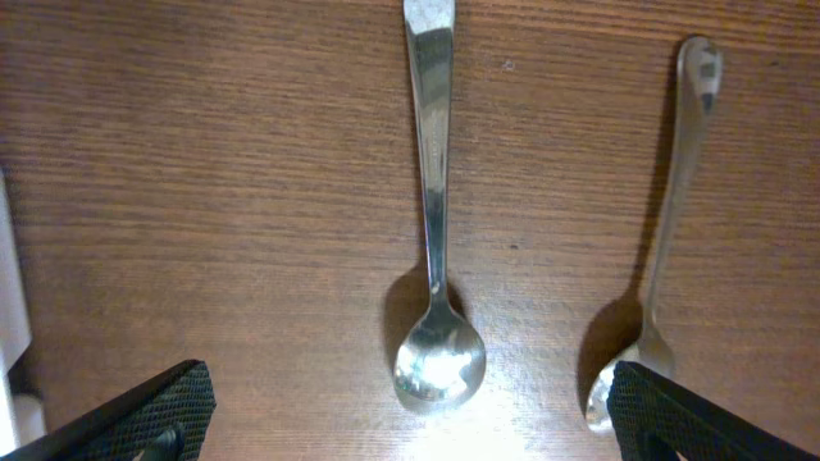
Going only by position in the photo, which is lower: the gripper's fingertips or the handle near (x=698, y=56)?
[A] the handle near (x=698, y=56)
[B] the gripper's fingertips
[B]
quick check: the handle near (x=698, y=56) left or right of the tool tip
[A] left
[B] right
[B]
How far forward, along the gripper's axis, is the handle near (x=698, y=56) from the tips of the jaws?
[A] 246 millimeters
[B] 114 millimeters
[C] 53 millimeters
[B]
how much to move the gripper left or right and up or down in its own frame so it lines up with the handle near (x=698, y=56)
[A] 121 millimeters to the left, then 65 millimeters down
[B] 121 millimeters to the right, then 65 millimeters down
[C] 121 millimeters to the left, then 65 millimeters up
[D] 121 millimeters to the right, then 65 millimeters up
[D]
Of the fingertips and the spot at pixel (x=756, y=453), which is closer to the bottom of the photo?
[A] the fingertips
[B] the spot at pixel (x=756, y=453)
[B]
